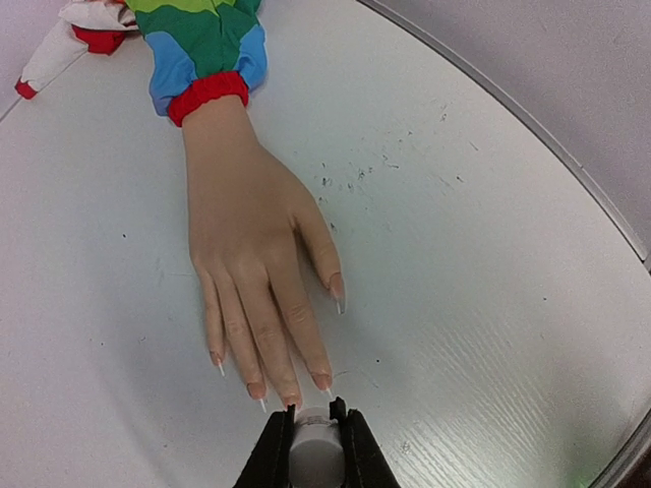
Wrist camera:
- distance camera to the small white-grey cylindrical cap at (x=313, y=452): 2.9 in
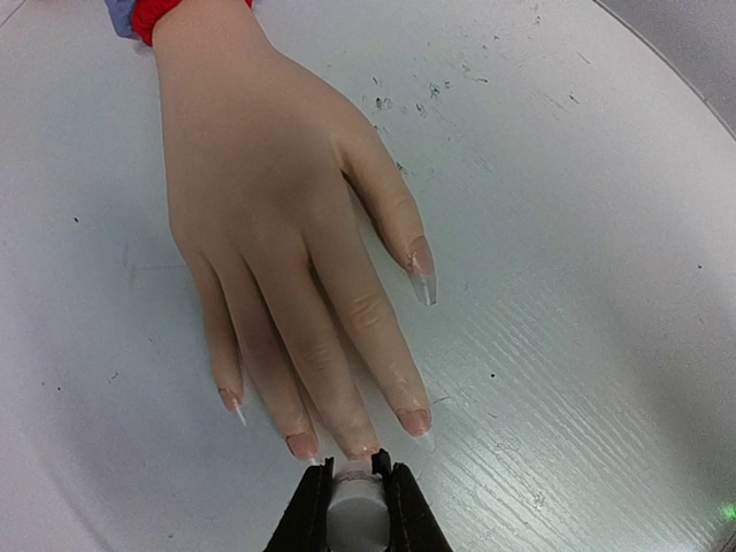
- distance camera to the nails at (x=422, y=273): 5.5 in
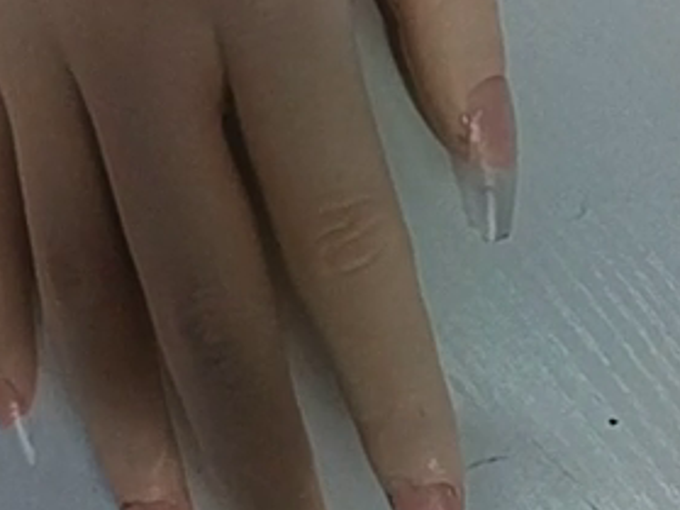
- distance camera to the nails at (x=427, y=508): 4.6 in
